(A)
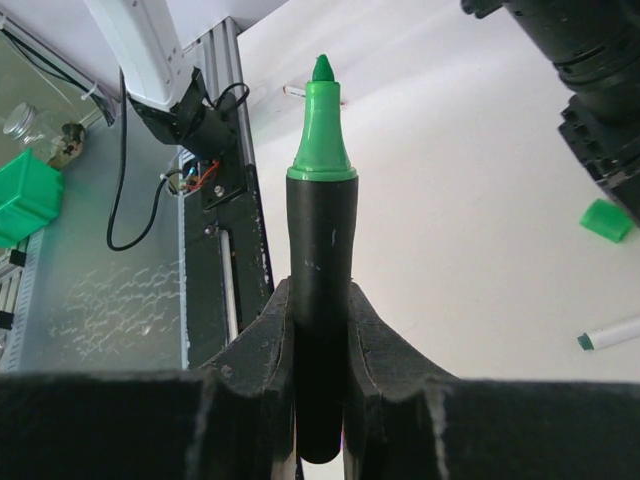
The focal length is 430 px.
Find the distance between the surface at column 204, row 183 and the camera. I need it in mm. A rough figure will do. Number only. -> 598
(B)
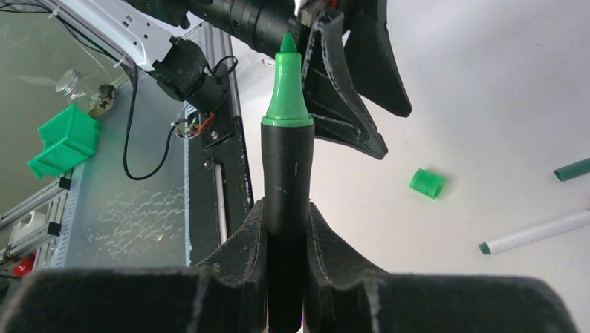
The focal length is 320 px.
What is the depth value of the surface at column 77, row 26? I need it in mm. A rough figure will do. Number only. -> 756
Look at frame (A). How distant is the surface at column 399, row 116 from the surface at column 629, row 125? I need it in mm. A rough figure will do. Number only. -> 263
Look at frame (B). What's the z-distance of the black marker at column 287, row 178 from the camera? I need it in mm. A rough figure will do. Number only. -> 94
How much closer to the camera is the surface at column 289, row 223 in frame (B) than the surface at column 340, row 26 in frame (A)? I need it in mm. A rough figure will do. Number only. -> 506
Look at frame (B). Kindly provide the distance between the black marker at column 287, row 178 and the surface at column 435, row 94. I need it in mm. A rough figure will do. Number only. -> 377
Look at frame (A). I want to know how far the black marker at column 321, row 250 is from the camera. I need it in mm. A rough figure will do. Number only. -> 94
